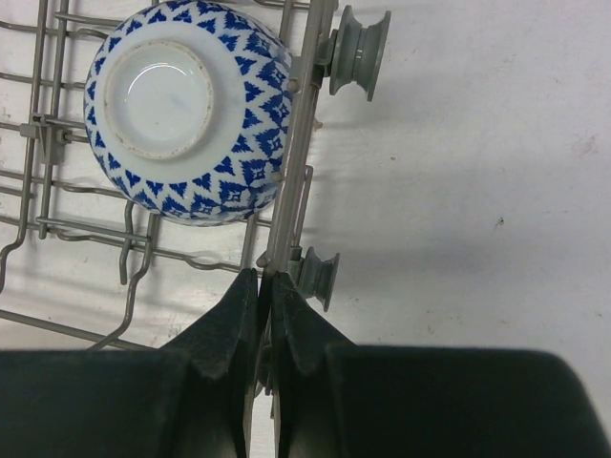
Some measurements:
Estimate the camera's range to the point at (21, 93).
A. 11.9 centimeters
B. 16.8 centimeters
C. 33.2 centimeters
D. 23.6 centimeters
D
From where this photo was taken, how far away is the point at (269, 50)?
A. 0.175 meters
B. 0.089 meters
A
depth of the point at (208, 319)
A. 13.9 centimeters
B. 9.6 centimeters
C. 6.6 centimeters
B
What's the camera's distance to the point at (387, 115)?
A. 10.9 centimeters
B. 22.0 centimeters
B
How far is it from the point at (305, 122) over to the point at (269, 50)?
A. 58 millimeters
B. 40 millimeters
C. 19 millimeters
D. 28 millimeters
B
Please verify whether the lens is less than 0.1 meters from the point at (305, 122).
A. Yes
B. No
B
